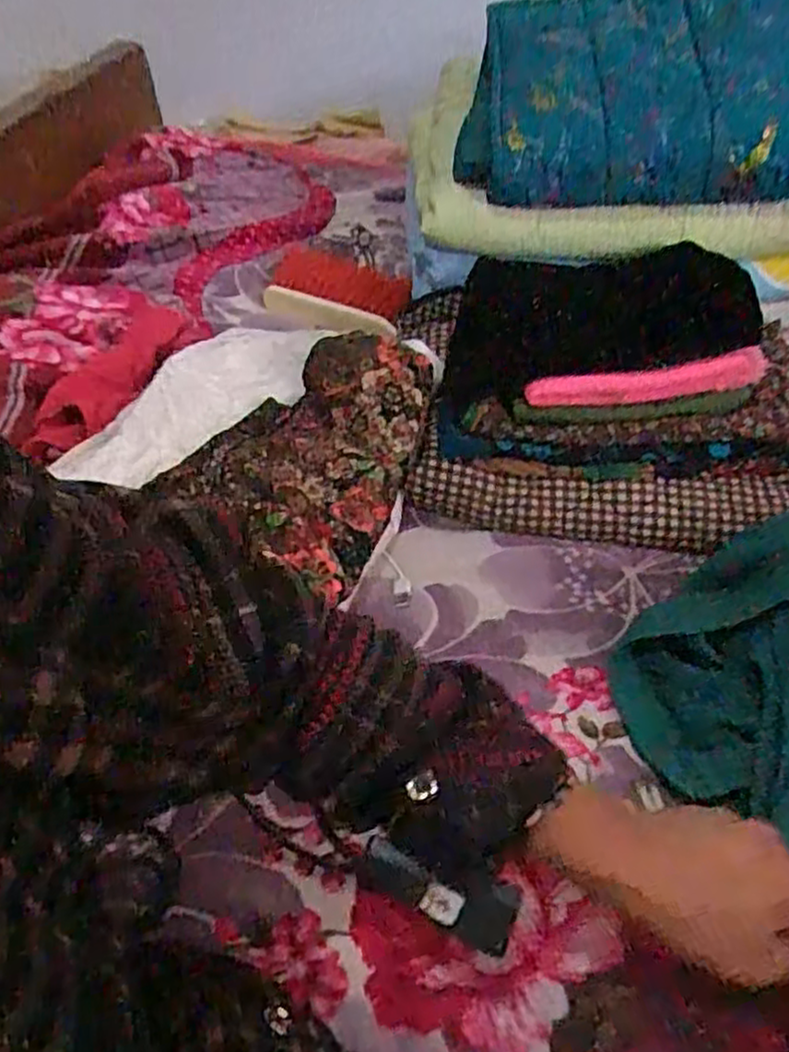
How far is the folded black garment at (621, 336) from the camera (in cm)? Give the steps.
Opposite edges: (450, 340), (762, 313)
Real span ≈ 27.6 cm
Span in pixels = √((762 − 450)² + (340 − 313)²) = 313 px
Focal length ≈ 740 px
Depth = focal length × real span / span in pixels = 740 × 27.6 / 313 = 65.3 cm
